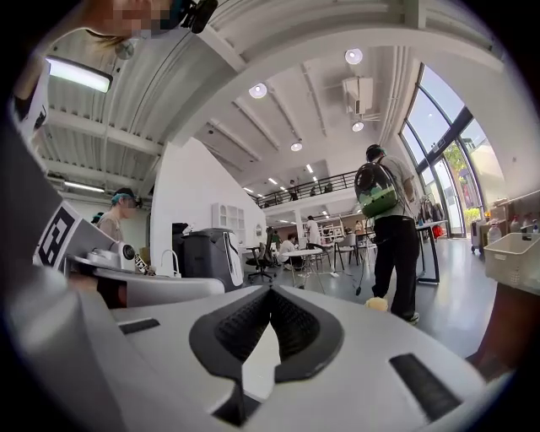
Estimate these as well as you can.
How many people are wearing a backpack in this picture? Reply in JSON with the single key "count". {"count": 1}
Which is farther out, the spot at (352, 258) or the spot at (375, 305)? the spot at (352, 258)
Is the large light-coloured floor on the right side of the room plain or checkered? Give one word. Plain
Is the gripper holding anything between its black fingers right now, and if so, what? No, nothing
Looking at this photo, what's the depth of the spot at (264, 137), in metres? ~6.09 m
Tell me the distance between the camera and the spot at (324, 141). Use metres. ~6.11 m
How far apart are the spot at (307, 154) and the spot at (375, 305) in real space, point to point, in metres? ~7.58 m
